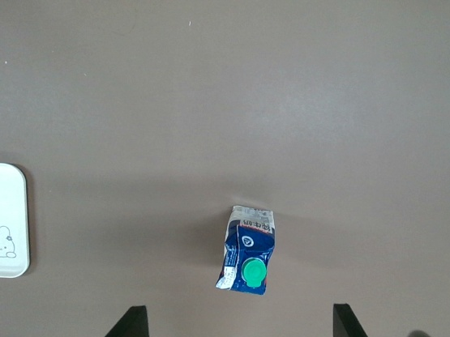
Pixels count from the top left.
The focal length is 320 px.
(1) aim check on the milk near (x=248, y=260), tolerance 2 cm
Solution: no
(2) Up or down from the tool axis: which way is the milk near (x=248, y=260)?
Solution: down
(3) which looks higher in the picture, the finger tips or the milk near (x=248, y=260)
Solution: the milk near (x=248, y=260)
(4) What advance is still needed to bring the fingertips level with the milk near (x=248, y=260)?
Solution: approximately 24.4 cm
